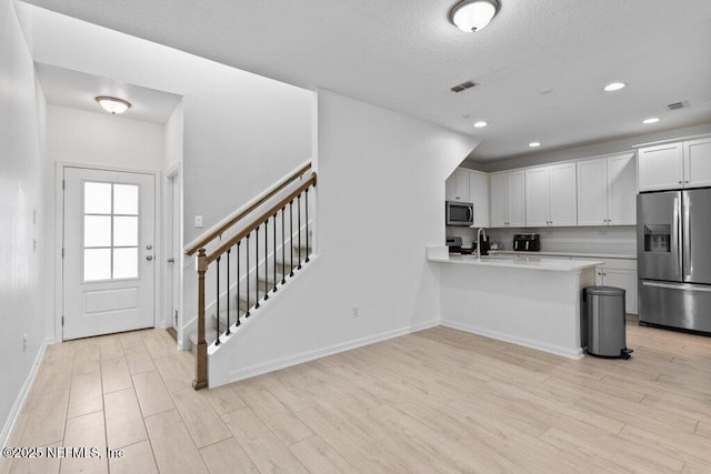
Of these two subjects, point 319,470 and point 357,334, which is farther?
point 357,334

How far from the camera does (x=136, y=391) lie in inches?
108

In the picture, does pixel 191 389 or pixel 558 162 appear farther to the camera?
pixel 558 162

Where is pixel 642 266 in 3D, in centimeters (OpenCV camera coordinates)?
(375, 39, 457)

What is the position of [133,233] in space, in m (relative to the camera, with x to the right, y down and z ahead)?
(-2.85, -0.04, 4.49)

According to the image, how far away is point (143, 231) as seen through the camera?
4531mm

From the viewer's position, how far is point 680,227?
4.26 meters

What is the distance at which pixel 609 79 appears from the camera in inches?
130

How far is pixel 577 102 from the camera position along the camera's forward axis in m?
3.89

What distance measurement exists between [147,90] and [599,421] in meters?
4.78

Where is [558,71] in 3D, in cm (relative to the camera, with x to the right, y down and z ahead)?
(182, -149, 314)

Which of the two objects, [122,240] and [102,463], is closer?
[102,463]

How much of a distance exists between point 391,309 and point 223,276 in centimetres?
200

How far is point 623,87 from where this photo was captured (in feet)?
11.4

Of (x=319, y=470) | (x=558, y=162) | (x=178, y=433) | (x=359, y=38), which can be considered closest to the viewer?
(x=319, y=470)

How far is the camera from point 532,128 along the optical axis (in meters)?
4.82

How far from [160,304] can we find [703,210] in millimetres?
6787

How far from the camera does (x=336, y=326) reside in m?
3.64

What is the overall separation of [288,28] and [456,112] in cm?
240

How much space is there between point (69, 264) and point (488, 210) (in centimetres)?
645

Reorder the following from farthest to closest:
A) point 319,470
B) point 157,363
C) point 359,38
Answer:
point 157,363, point 359,38, point 319,470

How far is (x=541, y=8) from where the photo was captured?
225 cm

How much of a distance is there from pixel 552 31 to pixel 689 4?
76 centimetres
